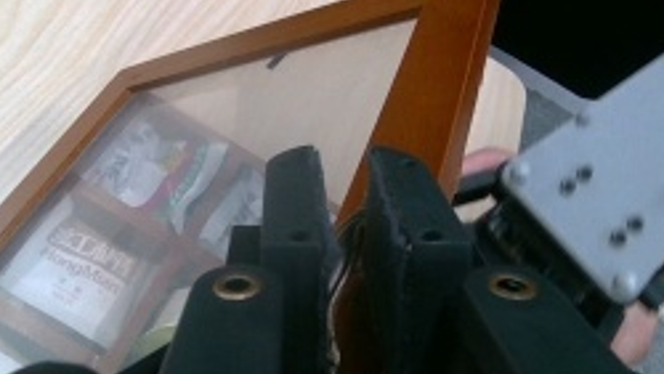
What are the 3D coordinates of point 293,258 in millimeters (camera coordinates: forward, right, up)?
(80, -5, -10)

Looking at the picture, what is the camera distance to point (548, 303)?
7.2cm

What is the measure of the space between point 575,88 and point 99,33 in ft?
4.396

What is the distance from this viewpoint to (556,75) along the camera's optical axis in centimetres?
144.8

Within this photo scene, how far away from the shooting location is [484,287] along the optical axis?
7.5 centimetres

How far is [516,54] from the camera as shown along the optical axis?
4.716ft

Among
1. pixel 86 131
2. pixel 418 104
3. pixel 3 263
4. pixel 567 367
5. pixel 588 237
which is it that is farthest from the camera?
pixel 86 131

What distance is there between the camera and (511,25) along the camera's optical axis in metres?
1.350

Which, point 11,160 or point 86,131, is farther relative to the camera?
point 11,160

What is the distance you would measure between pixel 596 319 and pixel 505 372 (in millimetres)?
194

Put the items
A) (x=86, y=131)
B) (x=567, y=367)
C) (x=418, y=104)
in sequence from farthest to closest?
(x=86, y=131) > (x=418, y=104) > (x=567, y=367)

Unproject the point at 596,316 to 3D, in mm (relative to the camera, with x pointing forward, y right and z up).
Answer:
(235, 102, -50)

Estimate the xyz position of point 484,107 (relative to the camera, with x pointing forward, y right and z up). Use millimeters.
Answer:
(508, 131, 70)

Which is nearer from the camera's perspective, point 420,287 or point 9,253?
point 420,287

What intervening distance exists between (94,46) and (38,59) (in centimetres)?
3.7

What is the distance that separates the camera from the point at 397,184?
95 mm

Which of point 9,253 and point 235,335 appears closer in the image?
point 235,335

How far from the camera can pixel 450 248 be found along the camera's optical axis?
0.257 ft

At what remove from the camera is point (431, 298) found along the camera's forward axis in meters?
0.080

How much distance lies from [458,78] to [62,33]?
0.955 ft

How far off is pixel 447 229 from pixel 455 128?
0.209ft

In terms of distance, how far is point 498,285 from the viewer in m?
0.076

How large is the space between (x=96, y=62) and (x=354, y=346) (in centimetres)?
31.7
